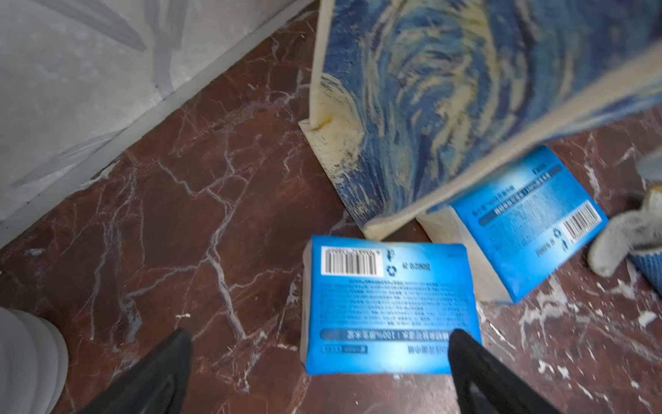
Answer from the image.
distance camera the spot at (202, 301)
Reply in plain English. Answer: Somewhere near 0.230m.
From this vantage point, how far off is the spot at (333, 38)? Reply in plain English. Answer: Estimated at 0.184m.
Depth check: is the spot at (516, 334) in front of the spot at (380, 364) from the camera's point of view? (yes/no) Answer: No.
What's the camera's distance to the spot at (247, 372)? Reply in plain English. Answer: Estimated at 0.223m.
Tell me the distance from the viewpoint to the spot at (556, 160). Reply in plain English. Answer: 0.253m, roughly.
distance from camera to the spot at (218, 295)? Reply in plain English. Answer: It's 0.234m away.
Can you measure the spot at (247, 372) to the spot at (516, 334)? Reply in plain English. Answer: I'd say 0.270m.
